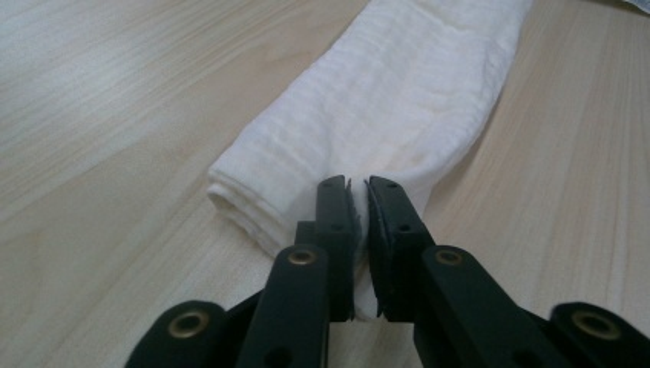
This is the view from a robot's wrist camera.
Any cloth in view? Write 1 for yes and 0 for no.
1
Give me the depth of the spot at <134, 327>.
Looks like 3.9 inches.
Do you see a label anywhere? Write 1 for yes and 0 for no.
0
